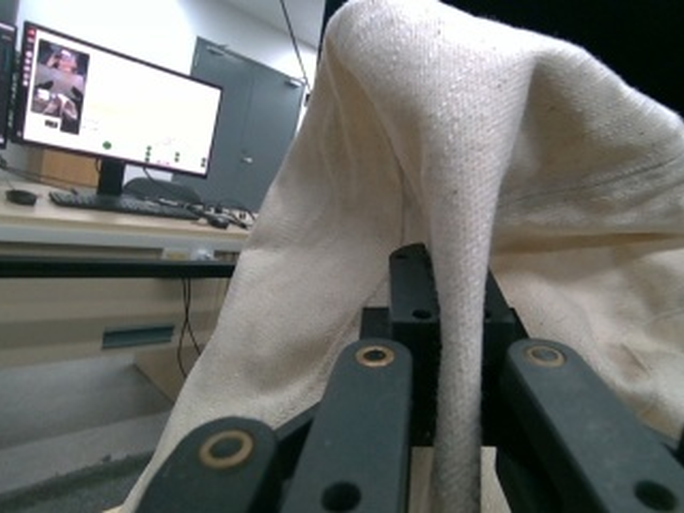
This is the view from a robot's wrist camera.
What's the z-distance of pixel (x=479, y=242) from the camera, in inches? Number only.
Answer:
3.3
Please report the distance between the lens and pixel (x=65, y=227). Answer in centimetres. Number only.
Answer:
124.3
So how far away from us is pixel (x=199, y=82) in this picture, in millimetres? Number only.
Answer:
1779
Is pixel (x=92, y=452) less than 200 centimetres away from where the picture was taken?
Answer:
yes
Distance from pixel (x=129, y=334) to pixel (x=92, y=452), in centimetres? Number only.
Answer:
36.4
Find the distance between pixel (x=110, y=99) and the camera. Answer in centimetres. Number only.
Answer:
159.0
